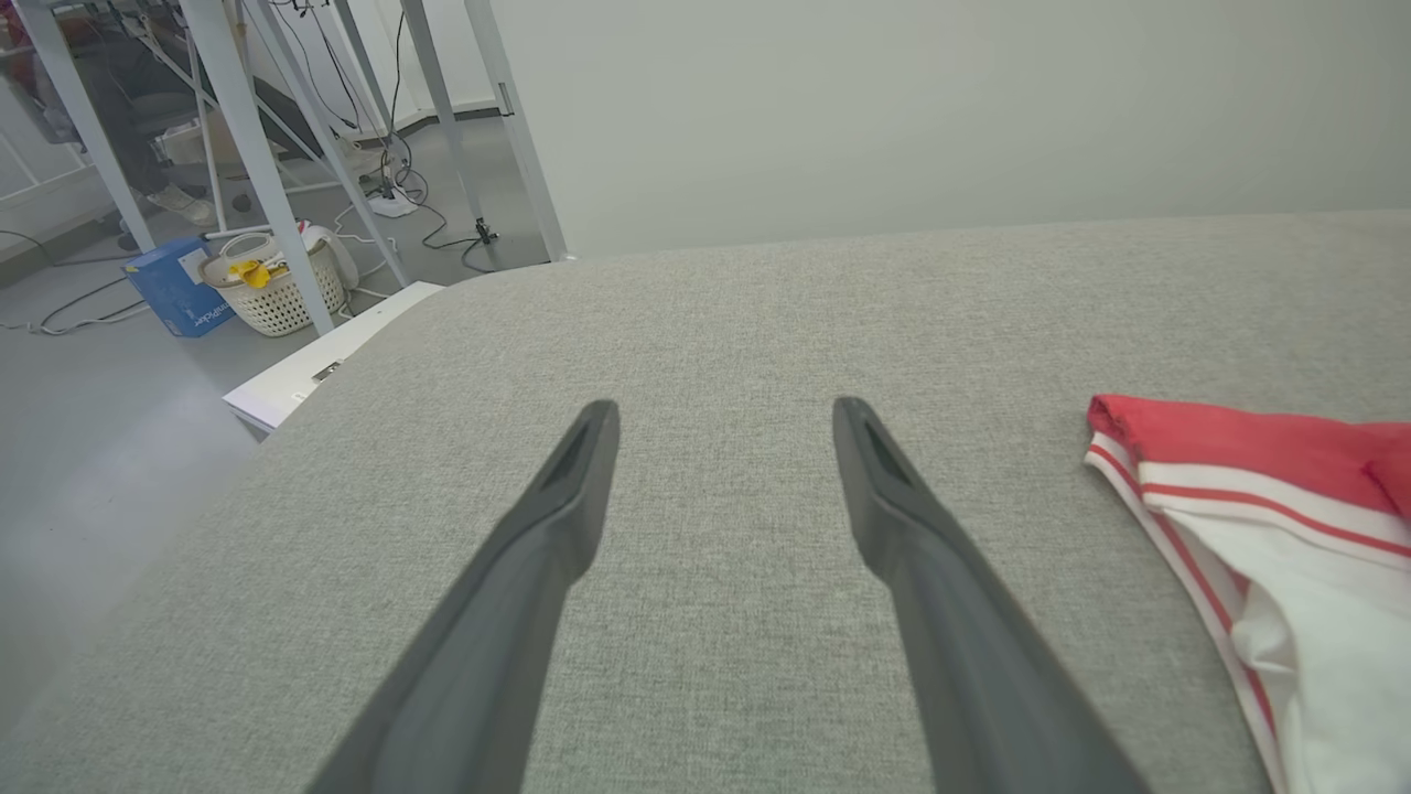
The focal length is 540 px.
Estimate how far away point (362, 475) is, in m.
0.254
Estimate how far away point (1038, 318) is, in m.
0.260
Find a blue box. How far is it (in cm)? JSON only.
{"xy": [189, 304], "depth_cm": 120.4}
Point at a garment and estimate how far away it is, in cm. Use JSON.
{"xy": [1261, 494], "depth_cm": 15.4}
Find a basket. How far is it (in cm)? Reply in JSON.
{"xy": [271, 310], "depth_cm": 110.3}
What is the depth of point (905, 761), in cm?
13.5
